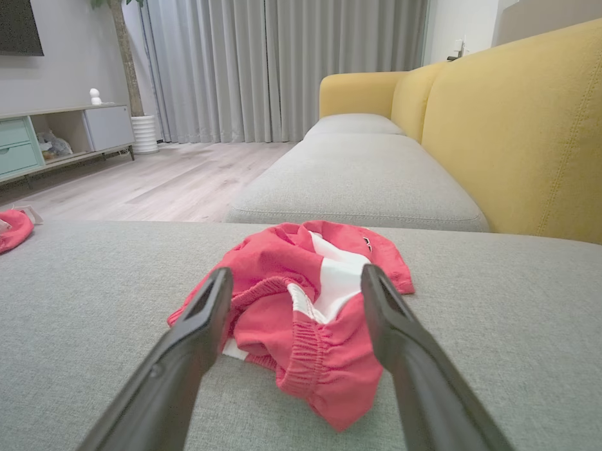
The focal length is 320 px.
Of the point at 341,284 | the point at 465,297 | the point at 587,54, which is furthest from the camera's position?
the point at 587,54

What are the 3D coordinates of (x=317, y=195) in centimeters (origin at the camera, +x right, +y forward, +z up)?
(3.5, 68.6, 6.2)

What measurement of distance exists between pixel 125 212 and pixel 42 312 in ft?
5.064

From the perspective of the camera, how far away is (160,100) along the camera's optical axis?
376.7 centimetres

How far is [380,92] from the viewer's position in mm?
2631

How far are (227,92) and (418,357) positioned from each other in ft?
13.038

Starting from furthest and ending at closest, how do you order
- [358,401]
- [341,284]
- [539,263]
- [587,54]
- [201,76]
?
[201,76], [587,54], [539,263], [341,284], [358,401]

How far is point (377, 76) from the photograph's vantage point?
265.9 centimetres

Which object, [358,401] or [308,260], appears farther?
[308,260]

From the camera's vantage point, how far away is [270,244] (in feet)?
0.703

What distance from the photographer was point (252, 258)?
0.218 meters

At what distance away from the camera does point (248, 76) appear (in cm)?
355.9

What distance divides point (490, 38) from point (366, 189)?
141.9cm

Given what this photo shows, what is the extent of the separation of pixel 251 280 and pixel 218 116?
12.695 feet

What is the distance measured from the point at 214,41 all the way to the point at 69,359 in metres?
3.918

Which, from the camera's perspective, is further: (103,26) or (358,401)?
(103,26)

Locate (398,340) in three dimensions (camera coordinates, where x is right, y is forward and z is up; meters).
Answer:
(0.023, 0.074, -0.027)

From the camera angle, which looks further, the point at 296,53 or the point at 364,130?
the point at 296,53

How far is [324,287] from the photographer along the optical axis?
0.197 metres

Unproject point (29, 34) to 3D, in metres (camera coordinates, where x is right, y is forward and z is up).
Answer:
(-1.898, 2.178, 1.342)

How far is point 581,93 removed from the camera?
0.502 metres

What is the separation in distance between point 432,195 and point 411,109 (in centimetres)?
123.2

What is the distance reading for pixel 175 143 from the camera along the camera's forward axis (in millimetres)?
3904
